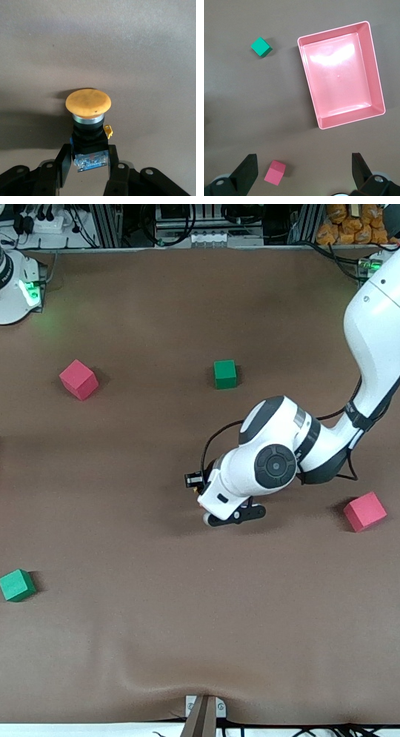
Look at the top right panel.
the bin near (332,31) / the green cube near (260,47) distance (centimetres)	26
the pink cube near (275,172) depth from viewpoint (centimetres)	63
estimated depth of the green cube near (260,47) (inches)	22
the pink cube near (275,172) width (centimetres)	6
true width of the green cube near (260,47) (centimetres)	6
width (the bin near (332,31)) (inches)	10
